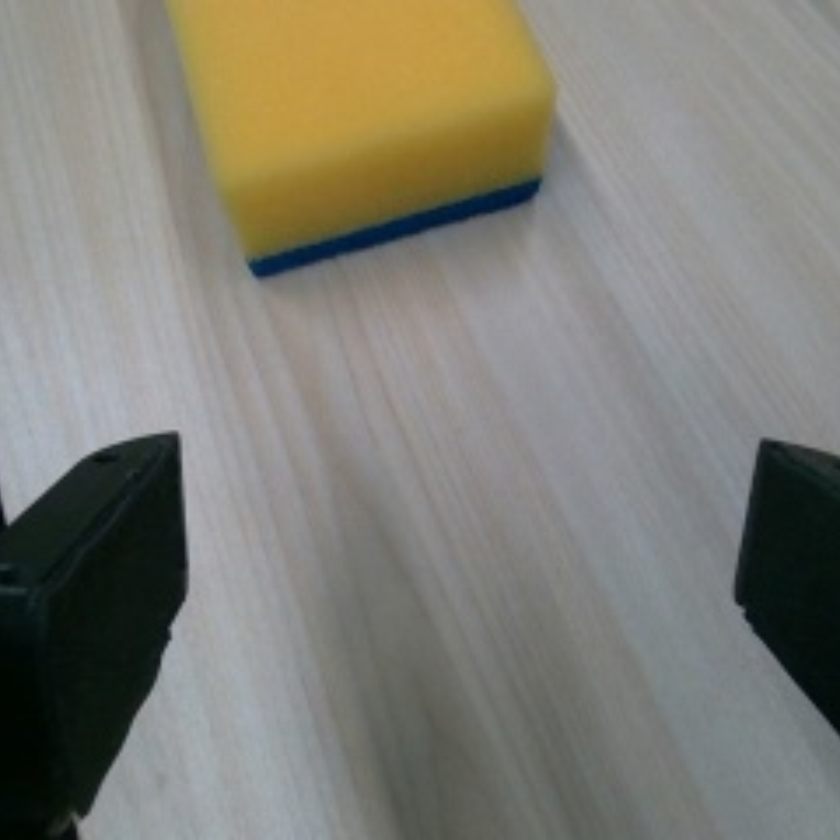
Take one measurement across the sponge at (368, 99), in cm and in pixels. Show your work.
Real size ≈ 6.7 cm
Opposite edges: (205, 142), (540, 54)
Apparent size = √((540 - 205)² + (142 - 54)²) = 346 px
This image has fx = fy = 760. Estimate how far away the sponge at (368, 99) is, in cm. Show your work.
Depth = focal length · real size / apparent size = 760 · 6.7 / 346 = 14.7 cm
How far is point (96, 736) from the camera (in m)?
0.07
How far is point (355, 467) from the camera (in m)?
0.16
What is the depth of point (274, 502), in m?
0.15
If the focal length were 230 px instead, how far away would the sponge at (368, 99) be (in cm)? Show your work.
Depth = focal length · real size / apparent size = 230 · 6.7 / 346 = 4.5 cm
